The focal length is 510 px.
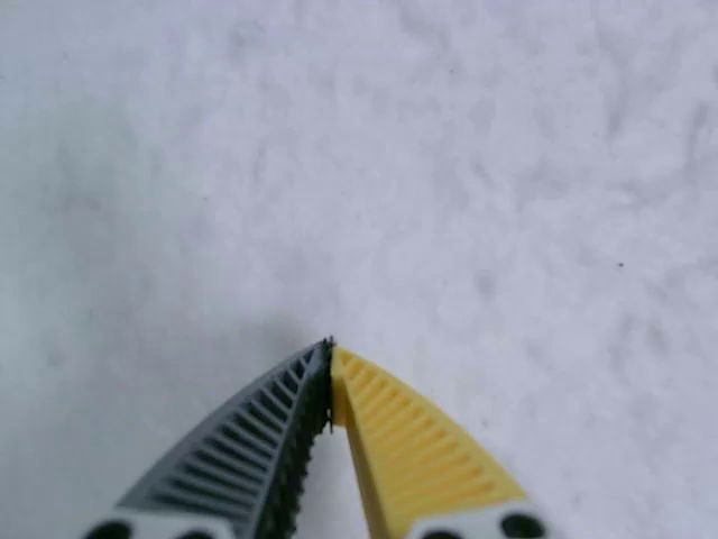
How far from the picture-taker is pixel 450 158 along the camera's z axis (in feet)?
0.437

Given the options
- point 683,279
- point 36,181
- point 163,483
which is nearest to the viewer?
point 163,483

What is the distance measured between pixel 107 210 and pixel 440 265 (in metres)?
0.093

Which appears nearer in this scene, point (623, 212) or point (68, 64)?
point (623, 212)

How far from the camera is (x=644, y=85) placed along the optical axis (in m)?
0.128

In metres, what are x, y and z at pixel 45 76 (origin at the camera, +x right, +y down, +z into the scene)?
(-0.088, -0.055, 0.150)

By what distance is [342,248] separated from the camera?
134 millimetres

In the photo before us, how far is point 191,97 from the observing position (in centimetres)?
14.3

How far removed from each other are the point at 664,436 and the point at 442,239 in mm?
71

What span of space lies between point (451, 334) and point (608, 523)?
5.8 cm

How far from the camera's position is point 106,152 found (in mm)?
145

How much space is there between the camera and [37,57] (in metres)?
0.151

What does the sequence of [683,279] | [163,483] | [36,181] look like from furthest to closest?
[36,181] > [683,279] > [163,483]

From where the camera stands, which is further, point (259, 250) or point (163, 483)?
point (259, 250)

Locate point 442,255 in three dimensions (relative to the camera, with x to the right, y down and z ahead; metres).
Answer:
(0.025, -0.002, 0.131)

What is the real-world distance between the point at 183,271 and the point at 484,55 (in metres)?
0.098

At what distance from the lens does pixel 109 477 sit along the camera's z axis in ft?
0.448

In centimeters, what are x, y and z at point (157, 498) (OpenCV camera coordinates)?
(-3.0, 3.7, 8.0)

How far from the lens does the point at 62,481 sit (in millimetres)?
138

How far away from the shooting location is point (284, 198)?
138 mm

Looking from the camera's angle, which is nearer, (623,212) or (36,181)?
(623,212)

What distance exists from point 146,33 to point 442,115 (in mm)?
88

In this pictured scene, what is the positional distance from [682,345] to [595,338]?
0.067ft
